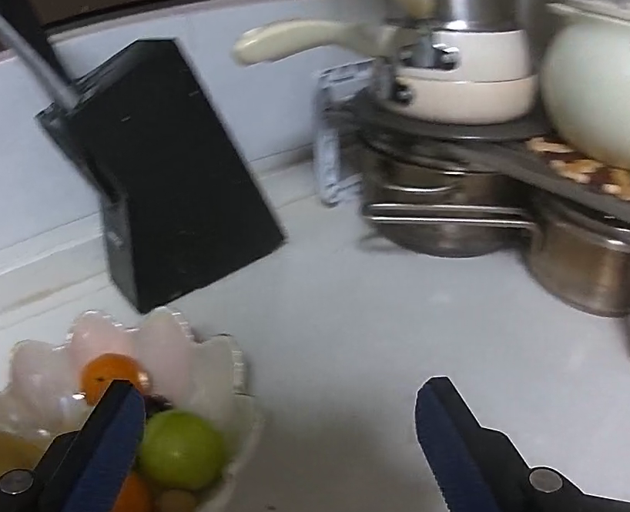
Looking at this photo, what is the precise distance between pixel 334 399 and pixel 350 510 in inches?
3.53

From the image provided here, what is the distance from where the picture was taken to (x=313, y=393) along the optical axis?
333mm

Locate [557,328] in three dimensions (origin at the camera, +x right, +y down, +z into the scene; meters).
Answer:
(0.211, 0.062, 0.370)

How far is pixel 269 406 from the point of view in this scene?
0.324 metres

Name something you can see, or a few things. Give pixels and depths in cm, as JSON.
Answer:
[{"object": "bowl", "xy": [221, 390], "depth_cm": 28.0}]

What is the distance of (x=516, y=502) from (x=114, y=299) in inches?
17.18

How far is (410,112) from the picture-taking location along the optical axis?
0.416 meters

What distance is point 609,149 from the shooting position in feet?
1.040

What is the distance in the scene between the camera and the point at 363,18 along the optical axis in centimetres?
52.9

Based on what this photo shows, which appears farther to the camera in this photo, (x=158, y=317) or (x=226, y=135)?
(x=226, y=135)

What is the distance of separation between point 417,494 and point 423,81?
330mm

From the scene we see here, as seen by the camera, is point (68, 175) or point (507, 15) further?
point (68, 175)

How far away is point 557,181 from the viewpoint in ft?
1.058

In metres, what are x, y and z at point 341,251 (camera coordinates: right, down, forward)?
(0.027, -0.005, 0.489)

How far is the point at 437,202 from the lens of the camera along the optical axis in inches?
16.56

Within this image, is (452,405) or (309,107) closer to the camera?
(452,405)

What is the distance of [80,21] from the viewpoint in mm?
414

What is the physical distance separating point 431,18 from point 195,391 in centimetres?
35.4
